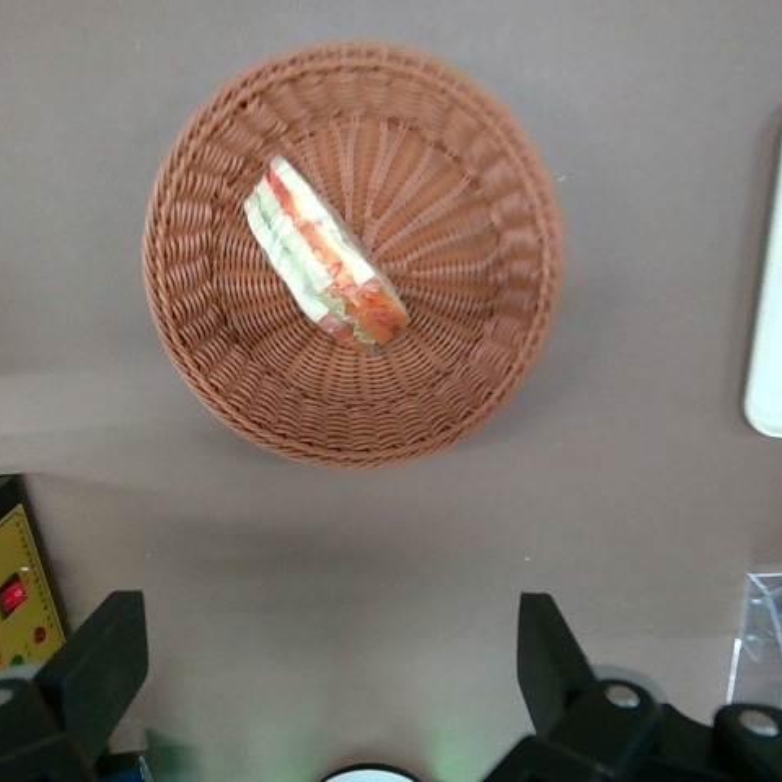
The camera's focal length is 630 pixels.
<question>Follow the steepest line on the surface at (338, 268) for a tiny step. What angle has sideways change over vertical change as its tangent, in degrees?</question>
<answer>~51°</answer>
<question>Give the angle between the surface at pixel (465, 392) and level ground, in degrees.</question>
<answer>~56°</answer>
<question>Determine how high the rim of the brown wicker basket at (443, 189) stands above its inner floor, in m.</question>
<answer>~0.04 meters</answer>
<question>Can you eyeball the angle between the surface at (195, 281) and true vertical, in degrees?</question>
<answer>~27°</answer>
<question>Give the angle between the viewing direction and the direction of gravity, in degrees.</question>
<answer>~18°</answer>
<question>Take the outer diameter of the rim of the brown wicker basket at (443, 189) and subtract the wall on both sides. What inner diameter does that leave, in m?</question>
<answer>~0.27 meters</answer>
